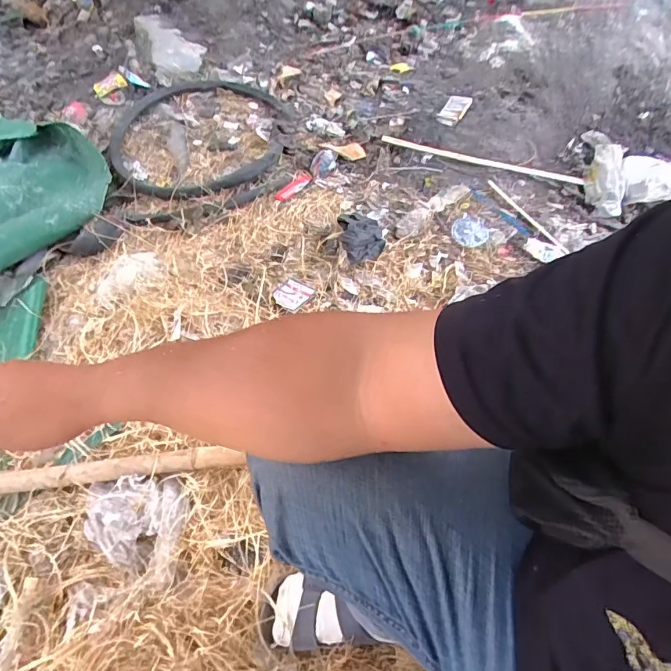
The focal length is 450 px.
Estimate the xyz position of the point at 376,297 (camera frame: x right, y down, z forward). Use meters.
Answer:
(0.087, -0.081, 0.965)

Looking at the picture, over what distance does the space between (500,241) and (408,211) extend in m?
0.240

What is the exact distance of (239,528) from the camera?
703 millimetres

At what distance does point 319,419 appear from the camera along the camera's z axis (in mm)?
321

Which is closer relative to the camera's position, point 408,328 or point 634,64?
point 408,328

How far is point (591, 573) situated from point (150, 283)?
90.2cm

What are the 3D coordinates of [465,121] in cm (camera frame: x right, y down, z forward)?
(39.6, -65.2, 138.0)

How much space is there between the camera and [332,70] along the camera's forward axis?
5.539 ft

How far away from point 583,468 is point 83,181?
1.390 metres

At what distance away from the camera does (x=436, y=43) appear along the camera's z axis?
6.074 feet

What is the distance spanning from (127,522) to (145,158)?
102.8 centimetres

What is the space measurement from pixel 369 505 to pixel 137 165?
123.3 centimetres

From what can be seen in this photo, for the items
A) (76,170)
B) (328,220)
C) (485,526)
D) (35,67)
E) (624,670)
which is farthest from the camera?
(35,67)

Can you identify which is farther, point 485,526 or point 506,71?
point 506,71

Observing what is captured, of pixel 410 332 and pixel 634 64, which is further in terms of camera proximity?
pixel 634 64

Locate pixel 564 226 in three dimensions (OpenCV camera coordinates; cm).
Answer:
(57.5, -27.3, 113.5)

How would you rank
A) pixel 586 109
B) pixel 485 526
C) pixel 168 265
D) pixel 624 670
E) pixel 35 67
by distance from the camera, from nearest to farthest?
1. pixel 624 670
2. pixel 485 526
3. pixel 168 265
4. pixel 586 109
5. pixel 35 67

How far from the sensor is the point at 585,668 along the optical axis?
0.859 feet

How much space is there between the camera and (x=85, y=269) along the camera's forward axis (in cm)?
101.8

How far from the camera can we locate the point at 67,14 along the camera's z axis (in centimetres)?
204.8

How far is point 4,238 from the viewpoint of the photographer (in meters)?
0.996

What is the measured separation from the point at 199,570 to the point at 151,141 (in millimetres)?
1201

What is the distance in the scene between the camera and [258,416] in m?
0.330
